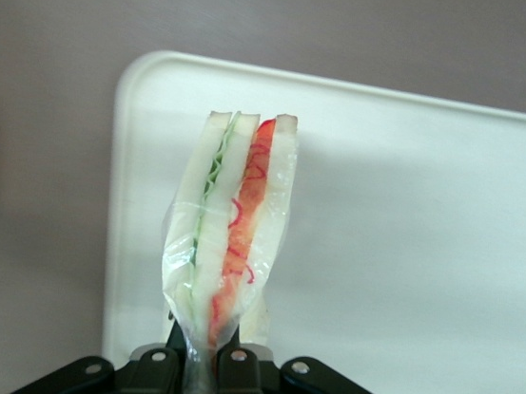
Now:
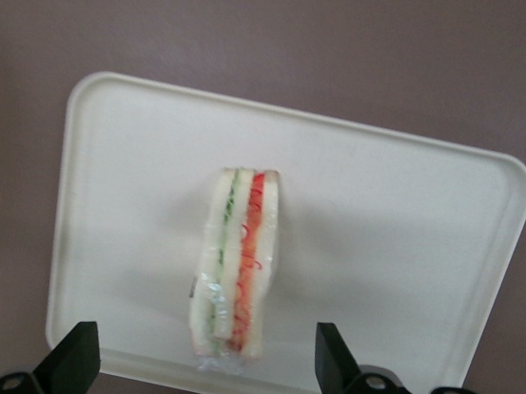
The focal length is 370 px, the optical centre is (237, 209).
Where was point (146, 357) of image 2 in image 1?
hidden
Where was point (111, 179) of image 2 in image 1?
[171, 183]
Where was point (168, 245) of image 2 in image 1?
hidden
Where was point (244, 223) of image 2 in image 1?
moved
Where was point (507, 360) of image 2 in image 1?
out of view
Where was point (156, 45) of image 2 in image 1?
[226, 14]
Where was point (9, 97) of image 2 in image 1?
[41, 86]
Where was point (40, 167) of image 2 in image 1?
[83, 171]
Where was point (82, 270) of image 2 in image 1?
[138, 286]
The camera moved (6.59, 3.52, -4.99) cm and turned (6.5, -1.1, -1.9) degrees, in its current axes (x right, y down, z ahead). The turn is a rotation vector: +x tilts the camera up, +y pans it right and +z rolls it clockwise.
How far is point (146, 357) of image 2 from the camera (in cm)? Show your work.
Match in image 1: hidden, so can't triangulate
Depth ≈ 34.7 cm
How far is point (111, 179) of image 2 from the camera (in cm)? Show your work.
Match in image 1: (171, 183)
Lens distortion: small
With the camera's turn undone = (171, 183) rotated by (-6.5, 1.1, 1.9) degrees = (179, 223)
Shift in x = 179 - 111 = 68 px
Pixels from centre = 179 - 237 = -58 px
Depth = (focal length × move right - pixels from centre × move ahead) / shift = (370 × 6.59 - (-58) × (-4.99)) / 68 = (2438.3 - 289.42) / 68 = 2148.88 / 68 = 31.6 cm
